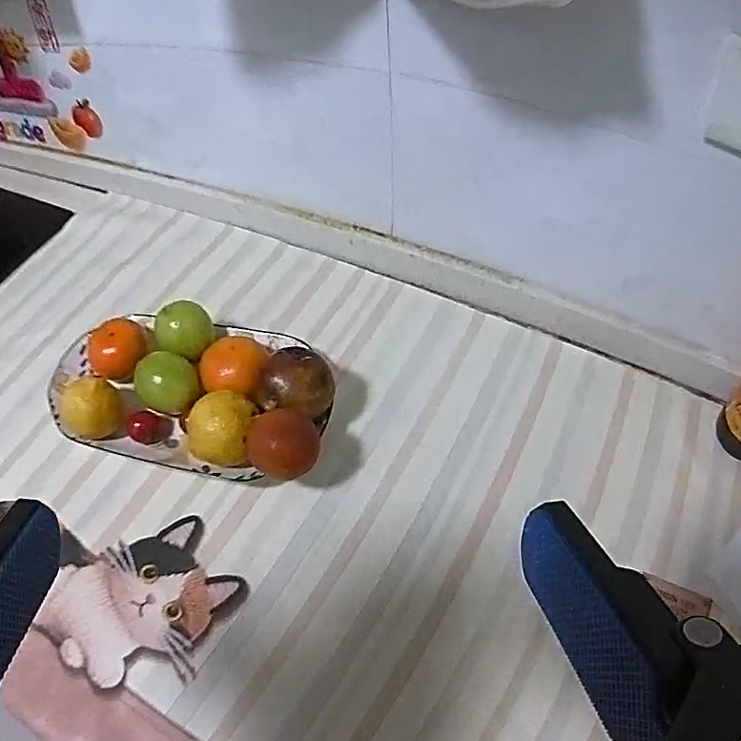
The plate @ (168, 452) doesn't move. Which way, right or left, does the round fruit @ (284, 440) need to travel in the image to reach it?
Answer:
left
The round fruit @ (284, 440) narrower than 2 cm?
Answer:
no
